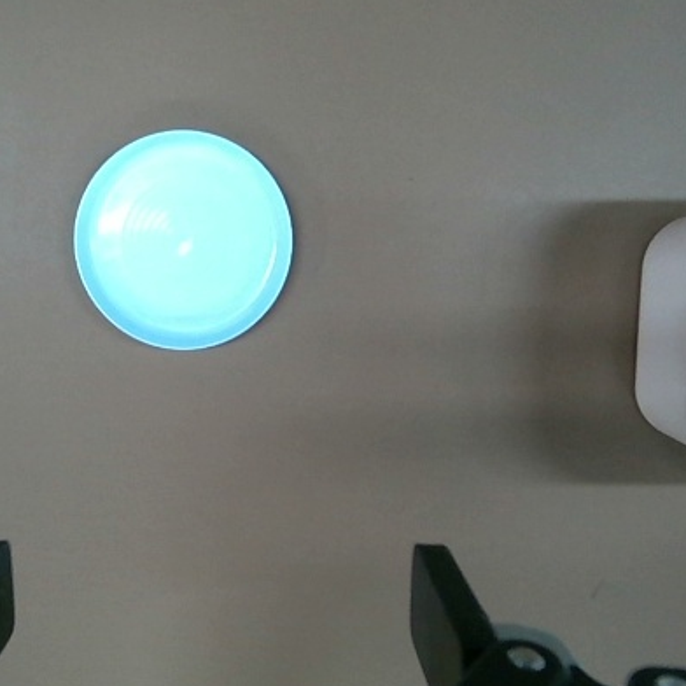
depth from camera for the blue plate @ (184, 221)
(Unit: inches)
23.0 inches
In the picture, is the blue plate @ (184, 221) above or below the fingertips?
above
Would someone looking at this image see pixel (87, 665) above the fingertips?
no
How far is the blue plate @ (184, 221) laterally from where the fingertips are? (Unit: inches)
left by 2.0 inches
